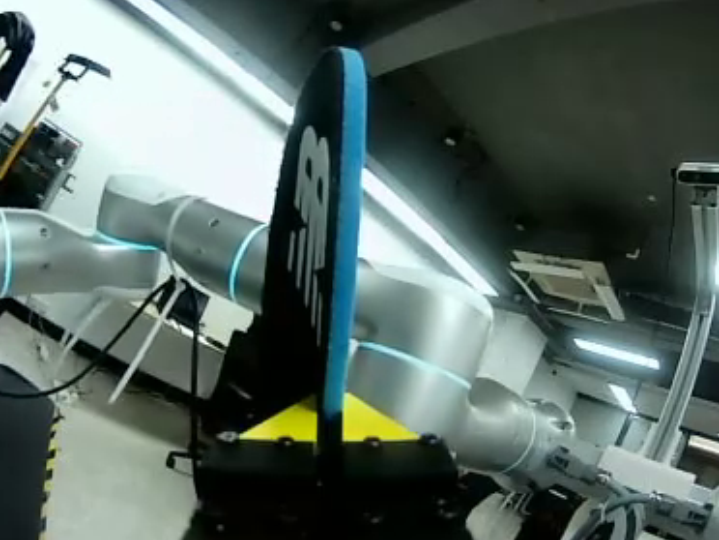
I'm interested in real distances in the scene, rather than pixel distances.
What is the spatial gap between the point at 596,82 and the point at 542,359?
4.09 metres

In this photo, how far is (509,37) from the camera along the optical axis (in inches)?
88.95

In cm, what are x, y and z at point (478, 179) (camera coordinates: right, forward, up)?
(123.5, 401.0, 92.2)

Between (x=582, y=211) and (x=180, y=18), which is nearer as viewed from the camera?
(x=180, y=18)

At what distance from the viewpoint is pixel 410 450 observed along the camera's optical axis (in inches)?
3.21

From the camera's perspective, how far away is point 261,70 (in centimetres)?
263.2

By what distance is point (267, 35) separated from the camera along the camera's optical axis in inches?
105.34

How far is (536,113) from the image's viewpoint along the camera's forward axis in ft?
9.14

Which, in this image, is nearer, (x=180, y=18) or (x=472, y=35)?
(x=472, y=35)

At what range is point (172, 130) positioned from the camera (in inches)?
106.13

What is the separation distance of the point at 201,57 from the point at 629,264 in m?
4.49

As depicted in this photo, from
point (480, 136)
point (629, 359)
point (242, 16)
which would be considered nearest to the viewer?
point (242, 16)

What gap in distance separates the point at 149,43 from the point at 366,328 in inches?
125.25

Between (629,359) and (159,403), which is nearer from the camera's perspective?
(159,403)

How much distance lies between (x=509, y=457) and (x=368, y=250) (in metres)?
3.39

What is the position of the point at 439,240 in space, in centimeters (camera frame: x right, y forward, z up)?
(78.8, 394.2, 28.0)

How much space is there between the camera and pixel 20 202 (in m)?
1.86

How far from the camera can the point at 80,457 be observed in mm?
1515

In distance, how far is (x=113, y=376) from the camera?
2.69 metres

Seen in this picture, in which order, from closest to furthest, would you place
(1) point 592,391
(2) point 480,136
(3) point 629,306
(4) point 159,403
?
(4) point 159,403 → (2) point 480,136 → (3) point 629,306 → (1) point 592,391

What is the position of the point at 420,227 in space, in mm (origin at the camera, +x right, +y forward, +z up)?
(581, 3835, 401)

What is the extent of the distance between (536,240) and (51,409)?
456.3 centimetres

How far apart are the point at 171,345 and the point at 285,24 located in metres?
2.73
